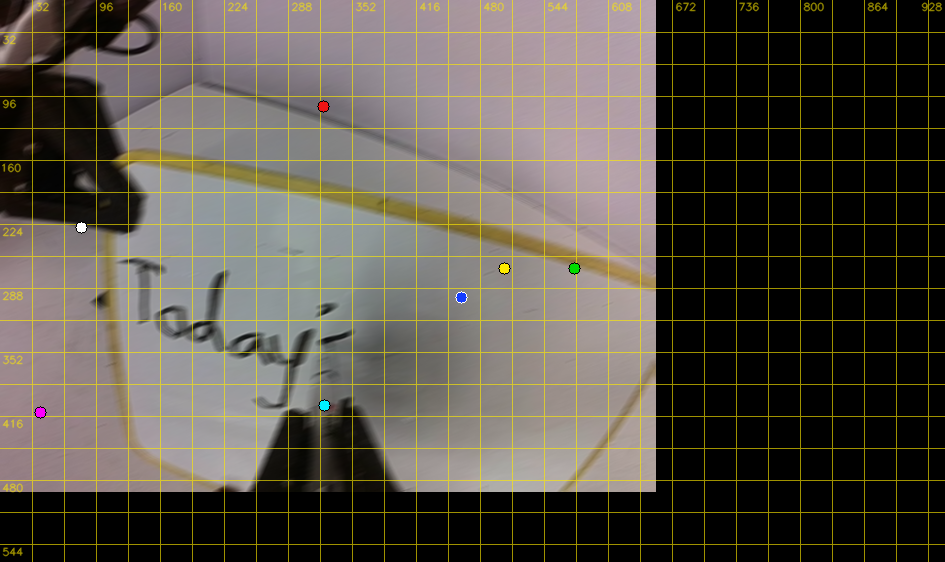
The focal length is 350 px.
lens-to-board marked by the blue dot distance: 13.0 cm
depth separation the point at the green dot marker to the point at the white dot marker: 27.9 cm
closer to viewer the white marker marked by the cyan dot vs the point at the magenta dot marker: the white marker marked by the cyan dot
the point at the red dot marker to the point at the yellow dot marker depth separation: 52.8 cm
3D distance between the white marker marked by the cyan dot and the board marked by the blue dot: 6.8 cm
